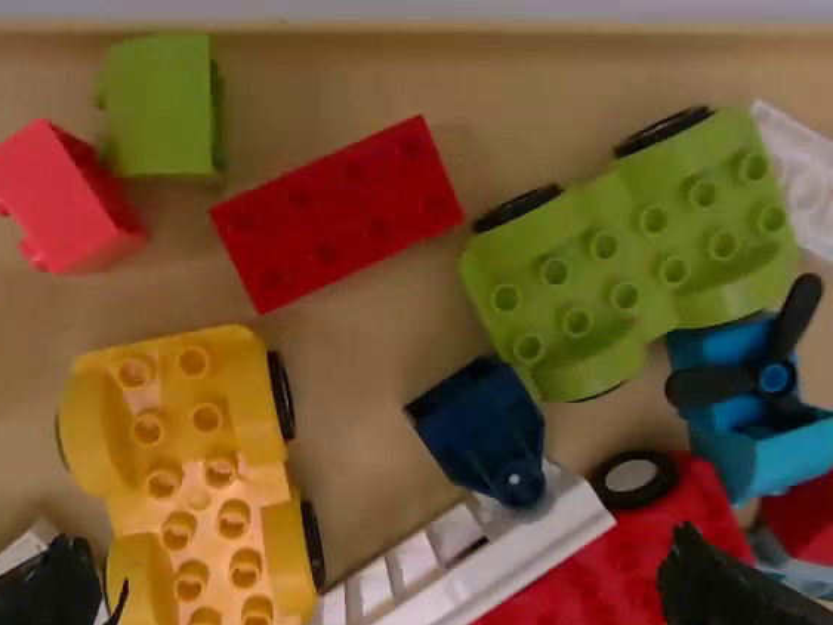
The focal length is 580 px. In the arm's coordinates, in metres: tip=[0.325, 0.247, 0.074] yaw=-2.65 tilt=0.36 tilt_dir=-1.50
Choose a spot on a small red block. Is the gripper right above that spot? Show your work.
Small red block: at (798, 517)
Where the gripper would land: (328, 426)
Error right in the picture ~ 0.162 m
Error up in the picture ~ -0.035 m
Picture right, in the arm's axes = (cos(yaw), sin(yaw)) = (cos(-2.65), sin(-2.65)) = (-0.882, -0.472)
Picture up, in the arm's axes = (-sin(yaw), cos(yaw)) = (0.472, -0.882)
Move = error right * picture right + error up * picture up = 0.162 * (-0.882, -0.472) + (-0.035) * (0.472, -0.882) = (-0.159, -0.046) m
Goal = tip + move = (0.325, 0.247) + (-0.159, -0.046) = (0.166, 0.201) m
Length of the move = sqrt((-0.159)**2 + (-0.046)**2) = 0.166 m
Lined up (within 0.02 m)? 0.166 >= 0.02, so no
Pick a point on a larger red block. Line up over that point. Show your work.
Larger red block: at (298, 233)
Where the gripper would land: (328, 426)
Error right in the picture ~ -0.009 m
Error up in the picture ~ 0.062 m
Picture right, in the arm's axes = (cos(yaw), sin(yaw)) = (cos(-2.65), sin(-2.65)) = (-0.882, -0.472)
Picture up, in the arm's axes = (-sin(yaw), cos(yaw)) = (0.472, -0.882)
Move = error right * picture right + error up * picture up = -0.009 * (-0.882, -0.472) + 0.062 * (0.472, -0.882) = (0.037, -0.050) m
Goal = tip + move = (0.325, 0.247) + (0.037, -0.050) = (0.362, 0.197) m
Length of the move = sqrt(0.037**2 + (-0.050)**2) = 0.062 m
Already lined up (within 0.02 m)? 0.062 >= 0.02, so no
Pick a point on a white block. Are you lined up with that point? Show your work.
White block: at (493, 551)
Where the gripper would land: (328, 426)
Error right in the picture ~ 0.043 m
Error up in the picture ~ -0.029 m
Picture right, in the arm's axes = (cos(yaw), sin(yaw)) = (cos(-2.65), sin(-2.65)) = (-0.882, -0.472)
Picture up, in the arm's axes = (-sin(yaw), cos(yaw)) = (0.472, -0.882)
Move = error right * picture right + error up * picture up = 0.043 * (-0.882, -0.472) + (-0.029) * (0.472, -0.882) = (-0.052, 0.005) m
Goal = tip + move = (0.325, 0.247) + (-0.052, 0.005) = (0.273, 0.252) m
Length of the move = sqrt((-0.052)**2 + 0.005**2) = 0.052 m
Lined up (within 0.02 m)? 0.052 >= 0.02, so no
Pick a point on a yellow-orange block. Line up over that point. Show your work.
Yellow-orange block: at (167, 422)
Where the gripper would land: (328, 426)
Error right in the picture ~ -0.048 m
Error up in the picture ~ 0.008 m
Picture right, in the arm's axes = (cos(yaw), sin(yaw)) = (cos(-2.65), sin(-2.65)) = (-0.882, -0.472)
Picture up, in the arm's axes = (-sin(yaw), cos(yaw)) = (0.472, -0.882)
Move = error right * picture right + error up * picture up = -0.048 * (-0.882, -0.472) + 0.008 * (0.472, -0.882) = (0.046, 0.016) m
Goal = tip + move = (0.325, 0.247) + (0.046, 0.016) = (0.371, 0.263) m
Length of the move = sqrt(0.046**2 + 0.016**2) = 0.049 m
Already lined up (within 0.02 m)? 0.049 >= 0.02, so no
